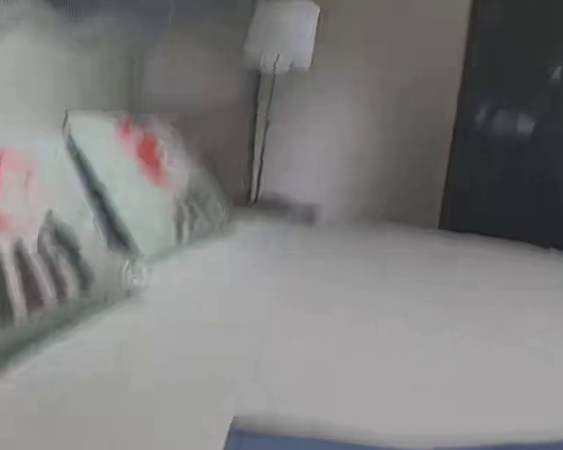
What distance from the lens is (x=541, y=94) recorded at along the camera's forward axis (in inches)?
93.93

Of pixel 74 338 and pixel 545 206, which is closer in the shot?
pixel 74 338

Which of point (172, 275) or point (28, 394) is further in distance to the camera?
point (172, 275)

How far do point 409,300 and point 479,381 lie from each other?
0.289 metres

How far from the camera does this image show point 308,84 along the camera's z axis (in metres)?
2.831

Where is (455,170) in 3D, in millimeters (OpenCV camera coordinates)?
(1167, -405, 2667)

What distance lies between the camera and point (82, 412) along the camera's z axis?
17.10 inches

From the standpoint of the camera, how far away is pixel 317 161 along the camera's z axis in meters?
2.905

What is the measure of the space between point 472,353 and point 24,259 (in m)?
0.706

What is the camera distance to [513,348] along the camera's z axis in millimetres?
583

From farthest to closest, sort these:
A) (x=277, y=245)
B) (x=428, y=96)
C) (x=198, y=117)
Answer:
(x=428, y=96) > (x=198, y=117) > (x=277, y=245)

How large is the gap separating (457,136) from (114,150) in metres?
2.323

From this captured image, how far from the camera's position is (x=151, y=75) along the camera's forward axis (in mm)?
1730

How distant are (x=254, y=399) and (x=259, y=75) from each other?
2748mm

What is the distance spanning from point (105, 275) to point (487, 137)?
2608mm

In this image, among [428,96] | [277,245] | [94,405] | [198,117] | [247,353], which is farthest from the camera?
[428,96]

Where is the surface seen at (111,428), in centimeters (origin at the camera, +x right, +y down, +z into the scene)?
(-20.2, 21.3, 41.0)

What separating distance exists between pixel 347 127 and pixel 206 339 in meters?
2.411

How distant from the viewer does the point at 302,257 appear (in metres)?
1.026

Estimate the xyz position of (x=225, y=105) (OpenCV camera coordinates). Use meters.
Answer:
(-0.354, -0.725, 2.486)

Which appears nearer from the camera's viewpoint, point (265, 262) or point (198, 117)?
point (265, 262)

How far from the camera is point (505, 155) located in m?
2.544

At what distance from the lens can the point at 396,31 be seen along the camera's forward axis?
2.596 meters
